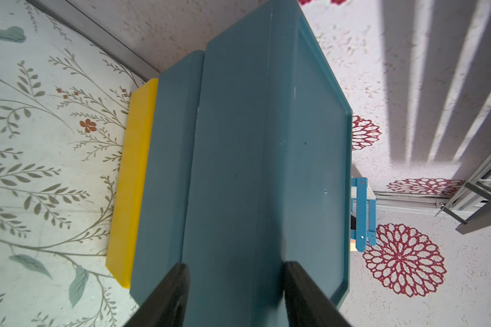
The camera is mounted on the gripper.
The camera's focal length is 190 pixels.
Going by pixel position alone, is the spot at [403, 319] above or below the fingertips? In the picture, the spot at [403, 319] is below the fingertips.
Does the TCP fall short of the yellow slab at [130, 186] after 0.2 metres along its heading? No
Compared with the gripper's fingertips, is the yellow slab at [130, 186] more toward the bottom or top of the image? The yellow slab at [130, 186] is closer to the top edge than the gripper's fingertips.
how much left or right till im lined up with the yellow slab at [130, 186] The left-right offset of the yellow slab at [130, 186] with respect to the end effector is 109 millimetres left.
